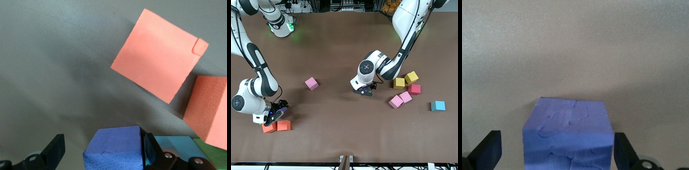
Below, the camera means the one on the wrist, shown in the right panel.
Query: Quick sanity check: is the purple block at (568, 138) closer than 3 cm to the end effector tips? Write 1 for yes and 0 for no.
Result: 0
